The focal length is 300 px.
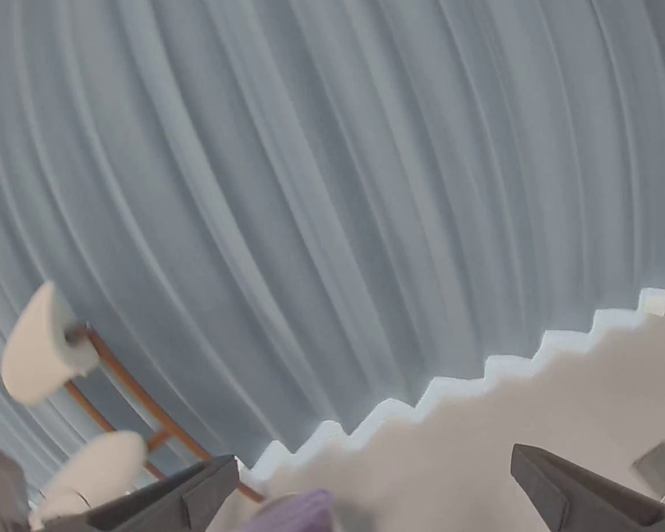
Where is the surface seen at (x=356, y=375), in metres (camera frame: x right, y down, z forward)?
(0.067, 0.318, 0.824)

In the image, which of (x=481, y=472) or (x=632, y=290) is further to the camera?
(x=632, y=290)

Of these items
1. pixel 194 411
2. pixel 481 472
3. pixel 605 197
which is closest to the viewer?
pixel 481 472

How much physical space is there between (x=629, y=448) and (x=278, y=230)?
0.952 m

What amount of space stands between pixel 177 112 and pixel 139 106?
0.122 metres

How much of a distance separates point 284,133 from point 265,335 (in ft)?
1.678

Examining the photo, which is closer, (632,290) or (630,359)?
(630,359)

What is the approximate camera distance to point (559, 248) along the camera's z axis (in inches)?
26.00

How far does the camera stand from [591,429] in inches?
17.97

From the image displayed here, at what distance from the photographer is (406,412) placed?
32.22 inches

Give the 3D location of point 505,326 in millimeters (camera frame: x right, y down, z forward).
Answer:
(485, 160, 733)

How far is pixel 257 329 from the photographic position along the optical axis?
0.794 metres

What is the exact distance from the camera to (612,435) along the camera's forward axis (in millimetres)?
409

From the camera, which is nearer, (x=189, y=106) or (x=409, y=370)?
(x=189, y=106)

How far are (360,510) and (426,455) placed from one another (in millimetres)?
223

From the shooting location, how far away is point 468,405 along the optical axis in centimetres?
72.8

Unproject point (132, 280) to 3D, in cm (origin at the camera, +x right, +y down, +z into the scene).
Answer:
(-53.4, 2.3, 72.7)

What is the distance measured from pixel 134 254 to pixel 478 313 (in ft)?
3.059

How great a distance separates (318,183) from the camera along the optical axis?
0.614m

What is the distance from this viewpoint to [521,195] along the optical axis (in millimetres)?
625

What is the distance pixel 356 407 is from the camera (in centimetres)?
81.6

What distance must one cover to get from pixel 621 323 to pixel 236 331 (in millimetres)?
1167

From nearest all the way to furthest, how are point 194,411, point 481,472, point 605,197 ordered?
point 481,472 < point 605,197 < point 194,411
